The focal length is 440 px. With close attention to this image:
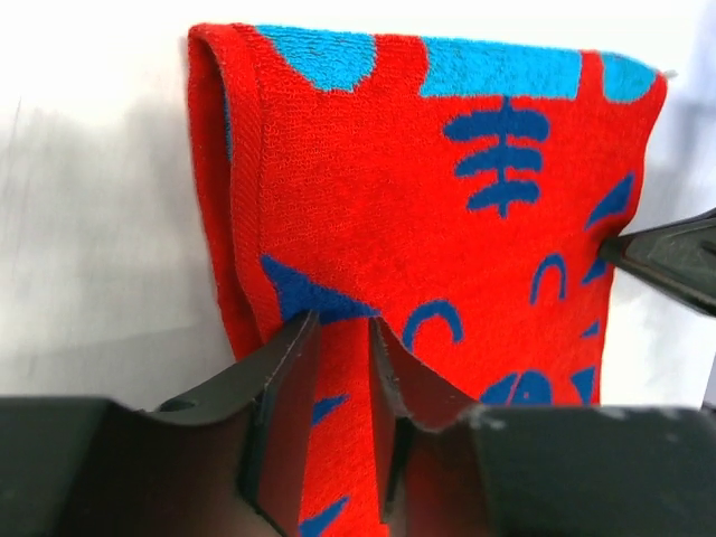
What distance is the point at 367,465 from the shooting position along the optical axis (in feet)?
0.592

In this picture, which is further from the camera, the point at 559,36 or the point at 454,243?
the point at 559,36

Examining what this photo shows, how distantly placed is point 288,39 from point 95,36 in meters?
0.047

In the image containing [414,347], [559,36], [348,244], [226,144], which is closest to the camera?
[226,144]

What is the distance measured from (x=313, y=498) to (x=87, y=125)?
14.2cm

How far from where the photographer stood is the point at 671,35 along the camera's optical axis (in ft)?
0.920

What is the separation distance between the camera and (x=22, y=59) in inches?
3.68

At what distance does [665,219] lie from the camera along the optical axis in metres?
0.343

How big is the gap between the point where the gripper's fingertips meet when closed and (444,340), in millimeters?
64

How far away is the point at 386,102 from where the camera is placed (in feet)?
0.473

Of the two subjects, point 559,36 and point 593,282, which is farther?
point 593,282

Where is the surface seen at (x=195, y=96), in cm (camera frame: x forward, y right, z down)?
(11.3, -4.1, -4.6)

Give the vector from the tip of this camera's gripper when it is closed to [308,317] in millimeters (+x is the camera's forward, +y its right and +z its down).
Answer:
(-12, -10, -4)

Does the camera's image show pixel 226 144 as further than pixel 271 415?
Yes

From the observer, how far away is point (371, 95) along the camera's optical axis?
14.0 cm

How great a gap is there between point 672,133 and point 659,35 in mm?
77

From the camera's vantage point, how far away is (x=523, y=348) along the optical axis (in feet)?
0.788

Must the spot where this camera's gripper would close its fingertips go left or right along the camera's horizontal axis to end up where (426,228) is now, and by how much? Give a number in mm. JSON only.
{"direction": "right", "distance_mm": 33}

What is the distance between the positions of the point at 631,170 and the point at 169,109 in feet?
0.882

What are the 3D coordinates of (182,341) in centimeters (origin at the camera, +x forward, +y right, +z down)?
(12.8, -5.1, 2.0)

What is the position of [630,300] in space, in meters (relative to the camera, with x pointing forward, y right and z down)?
(0.333, 0.210, 0.020)

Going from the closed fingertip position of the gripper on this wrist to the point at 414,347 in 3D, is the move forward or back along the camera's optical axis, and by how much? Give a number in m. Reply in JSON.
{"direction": "forward", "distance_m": 0.034}

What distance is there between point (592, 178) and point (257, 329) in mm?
205

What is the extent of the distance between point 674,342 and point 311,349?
443mm

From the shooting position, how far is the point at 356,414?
0.559ft

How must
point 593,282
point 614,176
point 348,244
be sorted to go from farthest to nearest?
point 593,282 → point 614,176 → point 348,244

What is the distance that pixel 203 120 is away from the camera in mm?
115
